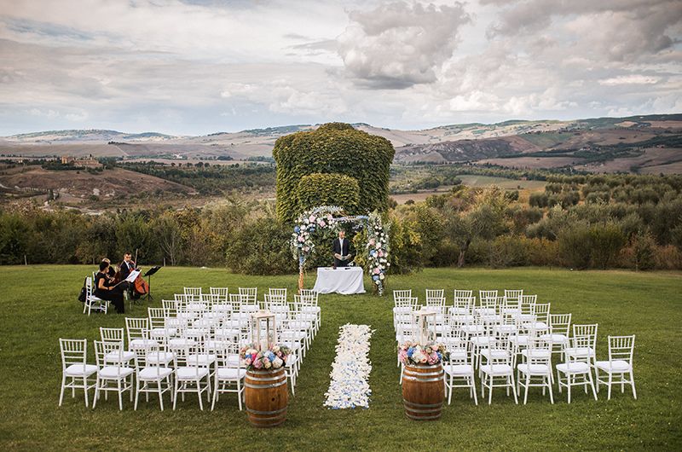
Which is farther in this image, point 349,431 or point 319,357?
point 319,357

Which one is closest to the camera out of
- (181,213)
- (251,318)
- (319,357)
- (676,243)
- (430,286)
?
(251,318)

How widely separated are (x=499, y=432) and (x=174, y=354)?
5722 mm

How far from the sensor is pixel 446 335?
39.9 ft

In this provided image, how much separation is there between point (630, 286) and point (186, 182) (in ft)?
178

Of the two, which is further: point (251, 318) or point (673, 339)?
point (673, 339)

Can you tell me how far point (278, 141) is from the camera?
29.7 m

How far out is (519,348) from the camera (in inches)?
504

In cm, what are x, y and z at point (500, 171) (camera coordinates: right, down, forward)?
(2276, -771, 7681)

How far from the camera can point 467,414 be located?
8.97m

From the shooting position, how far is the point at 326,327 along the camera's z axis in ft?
50.2

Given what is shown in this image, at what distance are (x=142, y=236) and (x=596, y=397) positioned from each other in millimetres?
31011

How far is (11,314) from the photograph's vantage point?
1602 centimetres

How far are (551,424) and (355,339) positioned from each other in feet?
19.9

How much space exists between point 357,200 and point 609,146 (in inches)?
2556

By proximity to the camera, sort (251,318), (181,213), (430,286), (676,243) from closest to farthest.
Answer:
(251,318)
(430,286)
(676,243)
(181,213)

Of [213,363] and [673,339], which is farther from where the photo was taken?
[673,339]

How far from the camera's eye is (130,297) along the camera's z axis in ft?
59.9

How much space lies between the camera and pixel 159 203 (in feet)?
185

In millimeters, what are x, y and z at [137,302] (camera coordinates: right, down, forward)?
(-6902, 2590, 18312)

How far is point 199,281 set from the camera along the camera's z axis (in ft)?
76.5

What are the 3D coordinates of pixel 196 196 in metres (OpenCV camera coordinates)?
(-16.87, -3.43, 62.97)

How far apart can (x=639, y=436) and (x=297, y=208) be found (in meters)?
20.8
